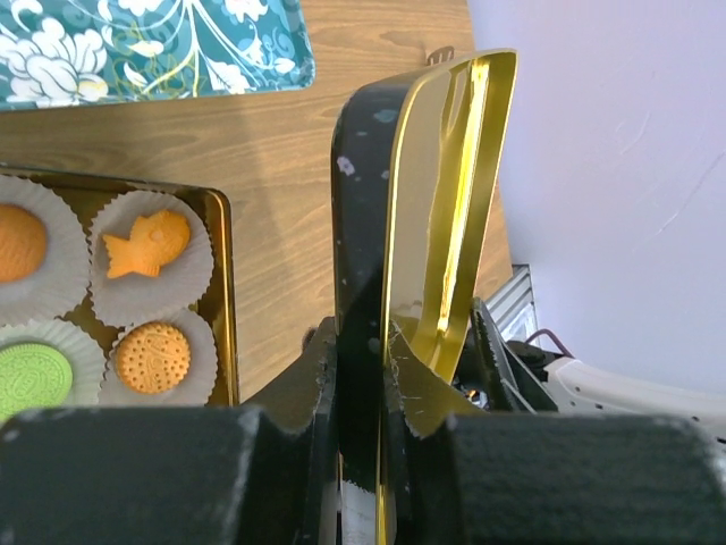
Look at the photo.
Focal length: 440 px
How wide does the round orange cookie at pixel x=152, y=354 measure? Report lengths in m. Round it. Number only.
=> 0.05
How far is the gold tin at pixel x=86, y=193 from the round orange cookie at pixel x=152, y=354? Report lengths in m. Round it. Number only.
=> 0.11
